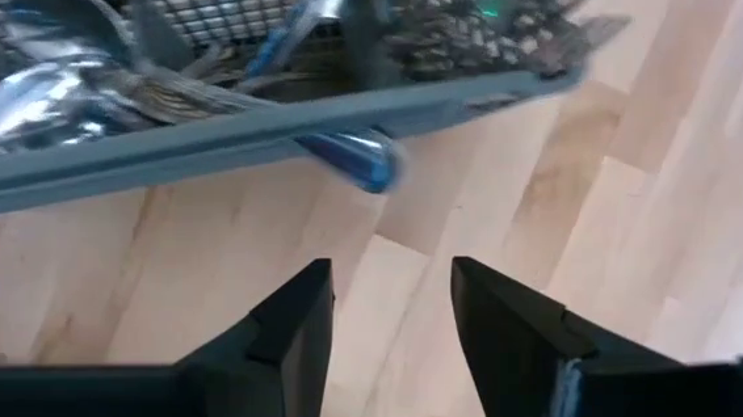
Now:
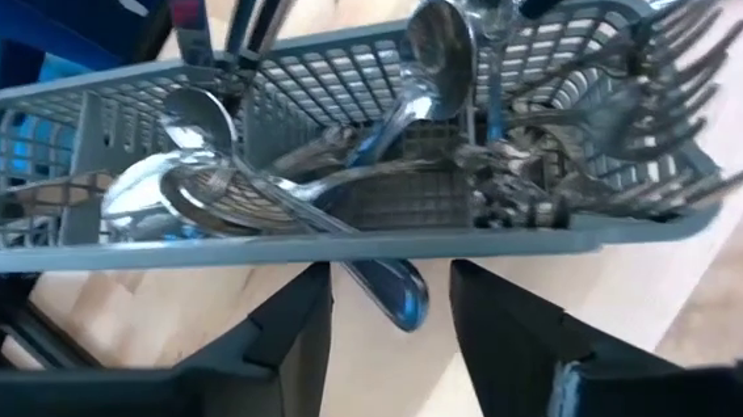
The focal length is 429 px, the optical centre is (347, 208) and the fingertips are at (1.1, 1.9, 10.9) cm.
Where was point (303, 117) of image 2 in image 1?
[181, 33]
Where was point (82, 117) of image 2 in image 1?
out of view
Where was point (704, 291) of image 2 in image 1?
[542, 164]
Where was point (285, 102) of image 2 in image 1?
[162, 14]
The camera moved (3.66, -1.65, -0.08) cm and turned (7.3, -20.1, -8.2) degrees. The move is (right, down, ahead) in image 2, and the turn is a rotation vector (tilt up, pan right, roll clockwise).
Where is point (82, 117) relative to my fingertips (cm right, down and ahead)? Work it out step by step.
In image 1: out of view, so can't triangulate
Depth by eye ≈ 21.5 cm
Right of the camera ≈ -13.5 cm
Down from the camera ≈ -4.6 cm
From the fingertips = (right, down, depth) - fingertips = (-13.5, -4.6, 21.5) - (1.1, 1.9, 10.9) = (-14.6, -6.5, 10.6) cm
Is that point where the fingertips would close? no
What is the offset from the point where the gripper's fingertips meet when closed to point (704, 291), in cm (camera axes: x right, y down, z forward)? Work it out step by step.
In image 1: (542, 164)
Lens distortion: small
Corrected for the turn = (542, 164) rotated by (-7.3, 20.1, 8.2) degrees = (770, 264)
Parallax in x = 770 - 704 = 66 px
Pixels from centre = 770 - 347 = 423 px
Depth = (focal length · move right - pixels from centre · move ahead) / parallax = (429 · 3.66 - 423 · (-0.08)) / 66 = (1570.14 - (-33.84)) / 66 = 1603.98 / 66 = 24.3 cm
Right of the camera ≈ 20.5 cm
Down from the camera ≈ 4.8 cm
From the fingertips = (right, down, depth) - fingertips = (20.5, 4.8, 24.3) - (1.1, 1.9, 10.9) = (19.4, 2.9, 13.4) cm
Is that point where the fingertips would close? no
